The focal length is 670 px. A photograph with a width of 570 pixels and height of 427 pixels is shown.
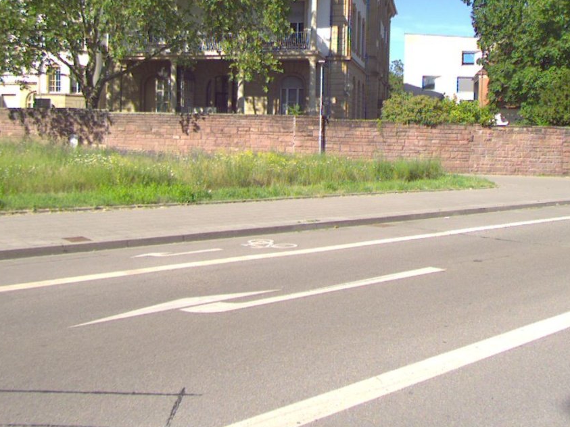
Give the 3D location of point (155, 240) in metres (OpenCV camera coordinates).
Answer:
(-1.99, 0.39, 10.26)

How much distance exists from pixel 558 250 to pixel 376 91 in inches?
1725

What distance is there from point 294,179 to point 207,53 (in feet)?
78.4

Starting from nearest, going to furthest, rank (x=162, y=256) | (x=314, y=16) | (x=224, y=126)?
(x=162, y=256) → (x=224, y=126) → (x=314, y=16)

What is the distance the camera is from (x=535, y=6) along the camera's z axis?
39761 millimetres

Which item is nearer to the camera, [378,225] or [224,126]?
[378,225]

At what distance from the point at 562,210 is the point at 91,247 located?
12.1 metres

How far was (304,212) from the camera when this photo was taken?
13602 mm

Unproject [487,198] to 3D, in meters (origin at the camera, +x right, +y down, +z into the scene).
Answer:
(5.32, -0.41, 17.98)

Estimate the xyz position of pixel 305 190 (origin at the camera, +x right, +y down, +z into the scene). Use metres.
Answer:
(0.51, -0.57, 16.58)

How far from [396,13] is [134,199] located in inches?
2732

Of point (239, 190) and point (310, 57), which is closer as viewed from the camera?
point (239, 190)

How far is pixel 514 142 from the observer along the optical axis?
3125cm

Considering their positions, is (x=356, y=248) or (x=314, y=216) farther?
(x=314, y=216)

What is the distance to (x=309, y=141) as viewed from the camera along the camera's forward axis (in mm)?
30018

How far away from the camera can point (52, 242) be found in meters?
9.24

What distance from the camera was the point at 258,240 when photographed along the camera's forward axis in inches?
424

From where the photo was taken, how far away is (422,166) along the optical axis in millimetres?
22389

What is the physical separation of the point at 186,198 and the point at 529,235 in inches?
265

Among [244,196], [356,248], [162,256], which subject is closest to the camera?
[162,256]

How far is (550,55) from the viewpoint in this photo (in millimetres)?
39614

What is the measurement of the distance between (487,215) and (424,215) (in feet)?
4.95

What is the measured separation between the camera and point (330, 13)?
41.6 meters
